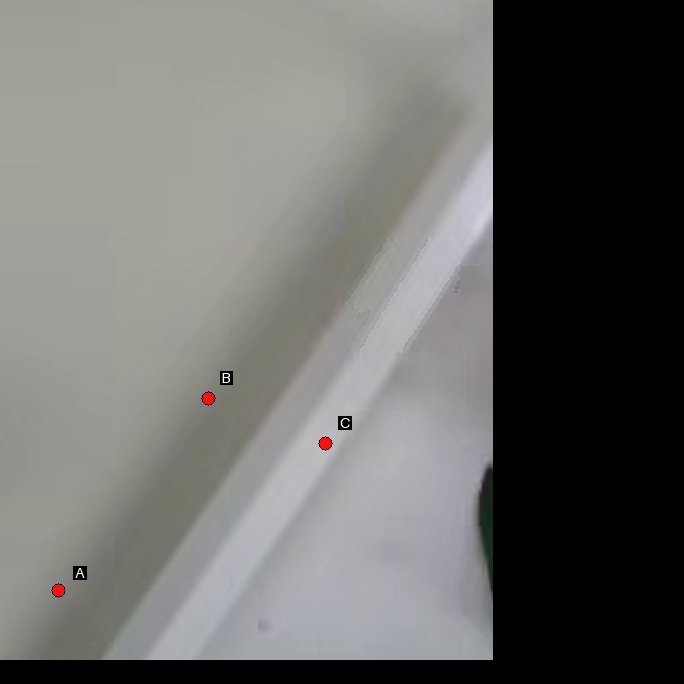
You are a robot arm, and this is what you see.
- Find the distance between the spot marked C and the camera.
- About 23.3 cm.
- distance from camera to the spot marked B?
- Roughly 23.7 cm from the viewpoint.
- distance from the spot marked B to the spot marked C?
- Around 4.0 cm.
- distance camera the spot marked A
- Estimated at 23.9 cm.
